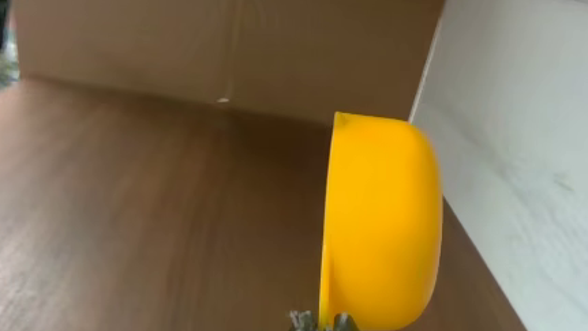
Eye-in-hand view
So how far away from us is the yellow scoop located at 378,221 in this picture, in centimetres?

Around 11cm.

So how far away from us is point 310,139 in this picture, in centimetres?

Around 90cm.

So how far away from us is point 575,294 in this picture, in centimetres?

Around 45cm.

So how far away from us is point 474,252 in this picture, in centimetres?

Around 64cm.

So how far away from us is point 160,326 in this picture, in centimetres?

Around 44cm.

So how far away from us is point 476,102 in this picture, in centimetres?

Around 72cm.

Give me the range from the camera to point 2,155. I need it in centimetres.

Around 65cm.

